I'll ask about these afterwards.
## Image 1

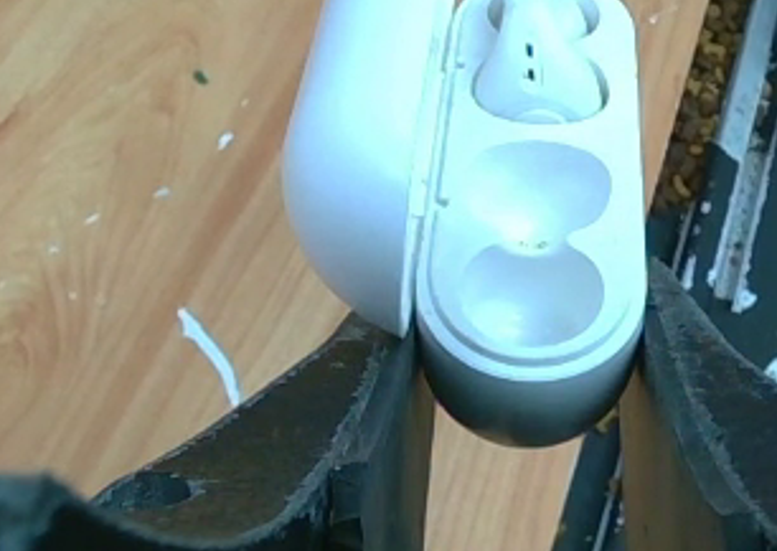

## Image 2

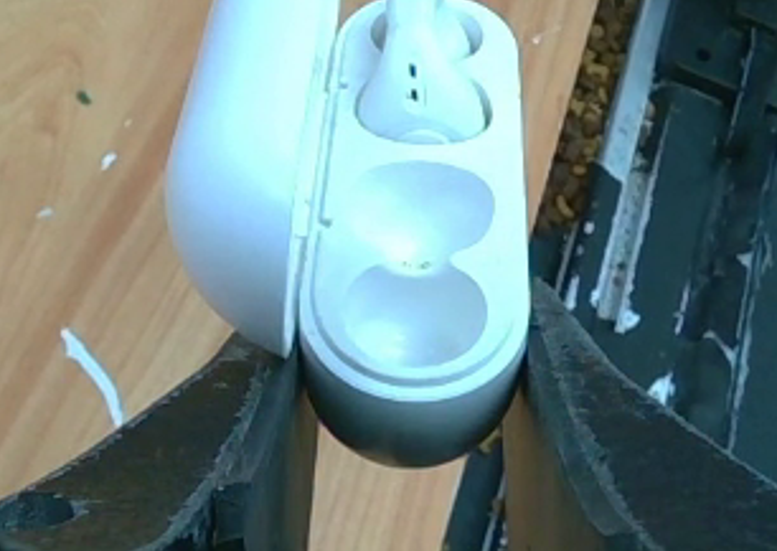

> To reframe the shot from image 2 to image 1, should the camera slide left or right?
Left.
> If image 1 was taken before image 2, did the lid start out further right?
Yes.
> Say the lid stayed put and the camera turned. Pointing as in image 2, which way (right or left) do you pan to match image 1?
Left.
